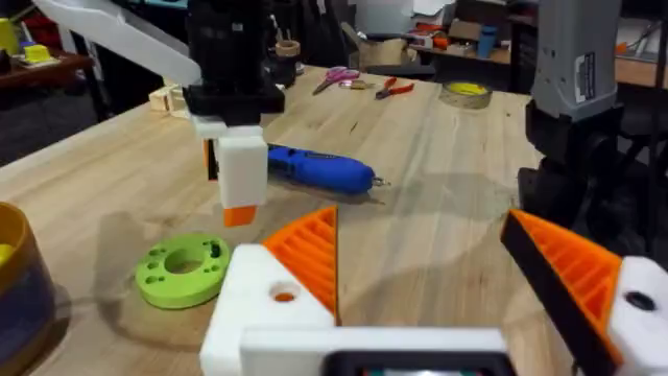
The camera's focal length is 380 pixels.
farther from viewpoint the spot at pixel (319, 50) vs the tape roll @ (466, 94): spot at pixel (319, 50)
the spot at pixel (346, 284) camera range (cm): 37.6
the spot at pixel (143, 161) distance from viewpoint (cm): 56.7
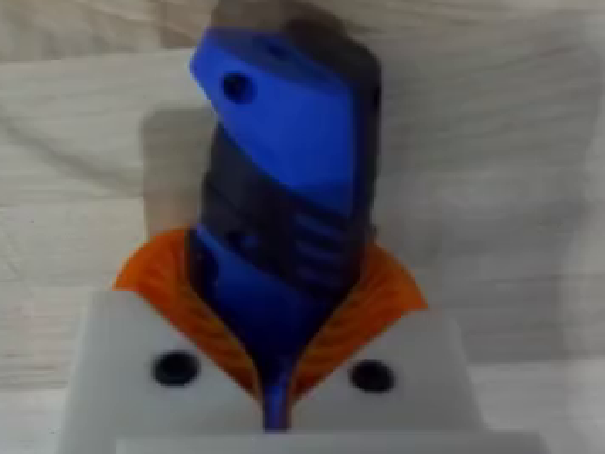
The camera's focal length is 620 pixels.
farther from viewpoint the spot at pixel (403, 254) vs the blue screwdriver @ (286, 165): spot at pixel (403, 254)
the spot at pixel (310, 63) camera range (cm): 15.6
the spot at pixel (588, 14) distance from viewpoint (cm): 16.2
